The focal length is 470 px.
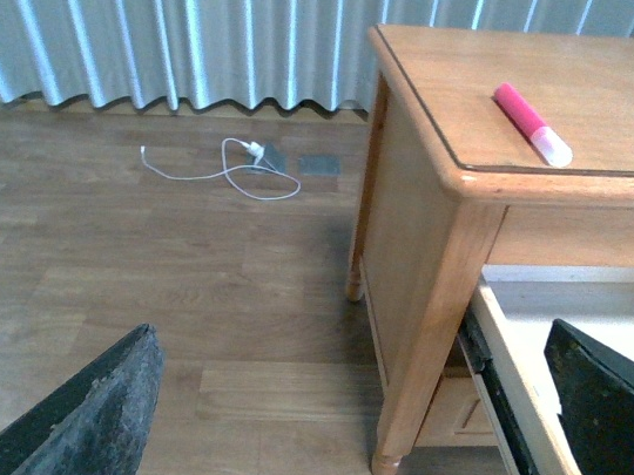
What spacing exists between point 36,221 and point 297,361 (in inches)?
28.66

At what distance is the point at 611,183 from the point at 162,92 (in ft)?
4.905

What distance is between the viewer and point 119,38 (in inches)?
55.99

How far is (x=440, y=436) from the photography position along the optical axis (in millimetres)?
567

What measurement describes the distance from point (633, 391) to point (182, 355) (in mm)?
806

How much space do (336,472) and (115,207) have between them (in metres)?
0.831

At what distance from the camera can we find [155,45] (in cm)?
145.6

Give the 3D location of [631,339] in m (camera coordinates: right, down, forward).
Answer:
(0.320, 0.104, 0.480)

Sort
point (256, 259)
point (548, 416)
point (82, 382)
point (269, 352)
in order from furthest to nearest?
point (256, 259) → point (269, 352) → point (548, 416) → point (82, 382)

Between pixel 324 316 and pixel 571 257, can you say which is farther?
pixel 324 316

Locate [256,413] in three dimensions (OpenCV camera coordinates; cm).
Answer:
(-9.6, 27.8, 72.9)

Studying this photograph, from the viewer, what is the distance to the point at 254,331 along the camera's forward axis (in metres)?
0.866

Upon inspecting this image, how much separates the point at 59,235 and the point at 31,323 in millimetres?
270

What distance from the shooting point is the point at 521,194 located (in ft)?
1.088

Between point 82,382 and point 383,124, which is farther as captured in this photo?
point 383,124

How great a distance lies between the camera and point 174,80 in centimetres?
152.4

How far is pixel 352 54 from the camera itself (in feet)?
5.130

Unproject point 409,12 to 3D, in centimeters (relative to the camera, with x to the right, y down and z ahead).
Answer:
(28.1, -68.9, 145.3)

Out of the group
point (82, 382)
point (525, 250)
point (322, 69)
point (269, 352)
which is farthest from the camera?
point (322, 69)

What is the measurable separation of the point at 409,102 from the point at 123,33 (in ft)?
4.182

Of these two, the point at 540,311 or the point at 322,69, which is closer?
the point at 540,311

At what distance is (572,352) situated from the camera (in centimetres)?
9.2

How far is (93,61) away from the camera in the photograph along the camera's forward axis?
4.805 feet
